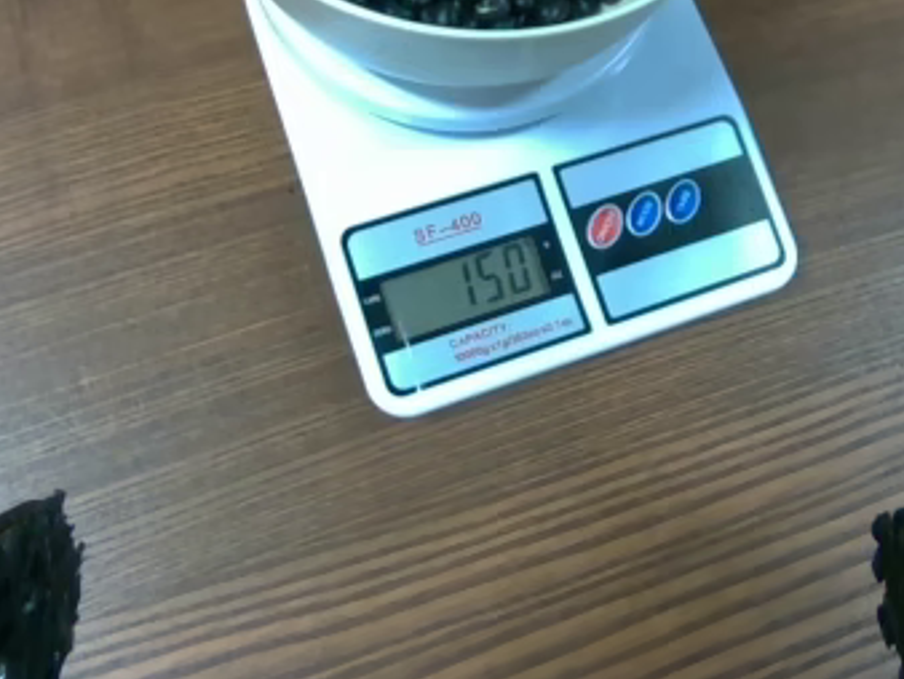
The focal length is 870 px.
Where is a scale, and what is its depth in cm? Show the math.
Position in the image: (546, 217)
Endpoints: (310, 203), (721, 66)
Size in the image = sqrt((721 - 310)^2 + (203 - 66)^2) = 433 px
Physical size ≈ 15.0 cm
Distance = focal length * physical size / size in the image = 870 * 15.0 / 433 = 30.1 cm
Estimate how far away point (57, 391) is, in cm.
27.4
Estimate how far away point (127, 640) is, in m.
0.256
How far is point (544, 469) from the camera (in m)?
0.283
